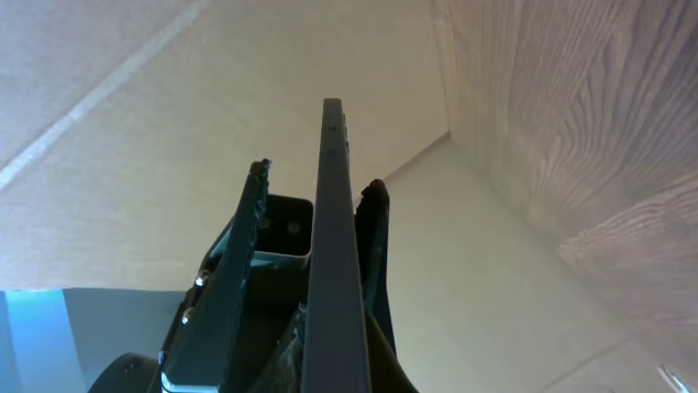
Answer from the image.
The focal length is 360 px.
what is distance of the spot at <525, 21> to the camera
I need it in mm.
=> 368 millimeters
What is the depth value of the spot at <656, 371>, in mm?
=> 735 millimeters
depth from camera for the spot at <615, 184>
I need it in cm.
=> 42.7 centimeters
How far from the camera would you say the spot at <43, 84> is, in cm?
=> 33.3 centimeters
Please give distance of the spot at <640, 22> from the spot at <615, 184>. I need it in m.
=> 0.228 meters
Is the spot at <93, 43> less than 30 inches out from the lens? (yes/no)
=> yes
